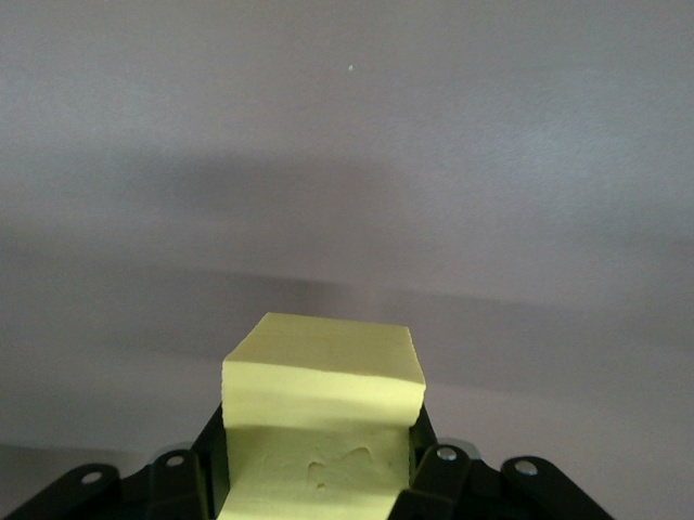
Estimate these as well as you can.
depth to pixel (136, 67) (cm) = 25.0
pixel (220, 174) camera range (cm) = 26.1
pixel (320, 108) depth from viewpoint (cm) = 24.8
Euclidean distance pixel (331, 471) to pixel (136, 67) (cm) = 25.1
pixel (110, 312) depth (cm) = 28.5
camera-to-pixel (217, 93) distance (cm) = 25.0
